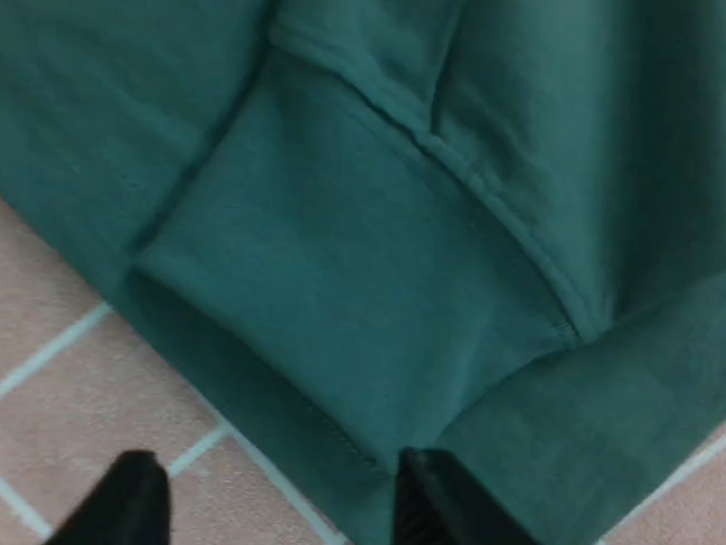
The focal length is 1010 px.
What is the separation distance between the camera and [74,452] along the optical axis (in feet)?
0.717

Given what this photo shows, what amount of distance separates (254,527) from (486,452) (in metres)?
0.056

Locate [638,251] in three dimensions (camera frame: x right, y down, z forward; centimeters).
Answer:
(6.0, -0.5, 23.0)

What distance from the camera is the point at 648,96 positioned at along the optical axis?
22.5 centimetres

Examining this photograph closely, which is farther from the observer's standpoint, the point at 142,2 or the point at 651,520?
the point at 651,520

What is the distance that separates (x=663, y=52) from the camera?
22.4 cm

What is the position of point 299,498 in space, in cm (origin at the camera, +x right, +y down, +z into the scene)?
(-1.5, 5.2, 23.0)

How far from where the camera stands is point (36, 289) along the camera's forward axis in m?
0.212

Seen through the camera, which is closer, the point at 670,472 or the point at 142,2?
the point at 142,2

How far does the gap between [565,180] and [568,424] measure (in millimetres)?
56

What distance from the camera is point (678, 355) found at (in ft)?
0.788

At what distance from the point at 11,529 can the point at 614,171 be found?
0.508 ft

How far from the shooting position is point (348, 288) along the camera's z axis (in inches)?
8.71

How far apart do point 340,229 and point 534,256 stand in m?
0.043

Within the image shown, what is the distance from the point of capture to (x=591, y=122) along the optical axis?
0.747 feet

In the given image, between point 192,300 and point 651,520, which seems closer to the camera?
point 192,300

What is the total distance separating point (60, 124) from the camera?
0.207 m

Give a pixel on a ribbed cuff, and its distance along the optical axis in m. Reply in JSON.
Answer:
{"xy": [324, 268], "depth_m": 0.219}
